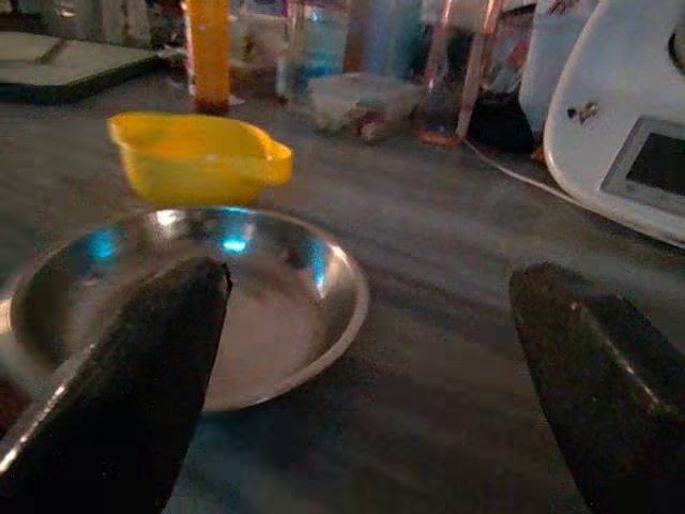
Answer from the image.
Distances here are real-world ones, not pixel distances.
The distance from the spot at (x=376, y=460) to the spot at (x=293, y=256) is 12.3 centimeters.
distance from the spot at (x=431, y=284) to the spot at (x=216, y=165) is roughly 15.6 centimeters
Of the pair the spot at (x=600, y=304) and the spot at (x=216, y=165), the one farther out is the spot at (x=216, y=165).
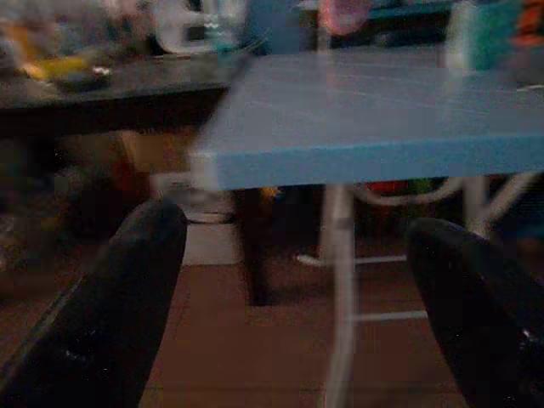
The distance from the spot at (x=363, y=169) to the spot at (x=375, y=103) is 16.4 centimeters.
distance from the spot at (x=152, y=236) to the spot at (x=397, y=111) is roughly 40.8 centimeters
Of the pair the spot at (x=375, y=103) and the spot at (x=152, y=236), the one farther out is the spot at (x=375, y=103).
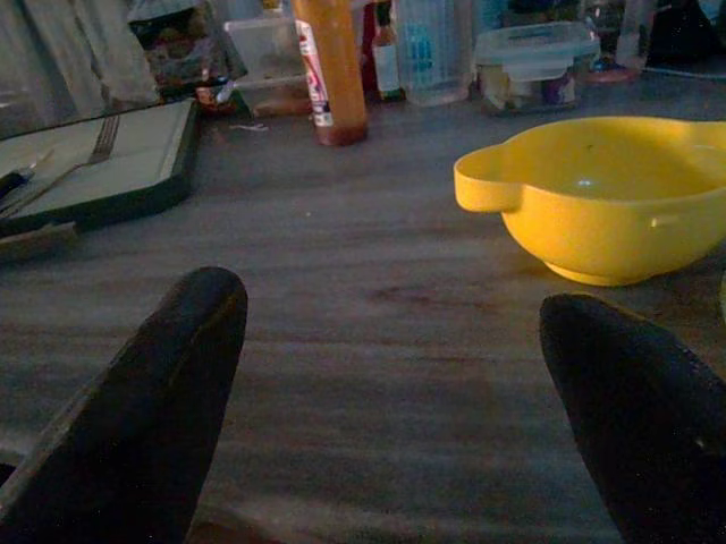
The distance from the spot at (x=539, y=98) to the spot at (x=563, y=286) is 28.0 centimeters.
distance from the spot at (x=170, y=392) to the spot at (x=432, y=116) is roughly 46.5 centimeters
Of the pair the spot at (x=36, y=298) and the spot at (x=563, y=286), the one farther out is the spot at (x=36, y=298).
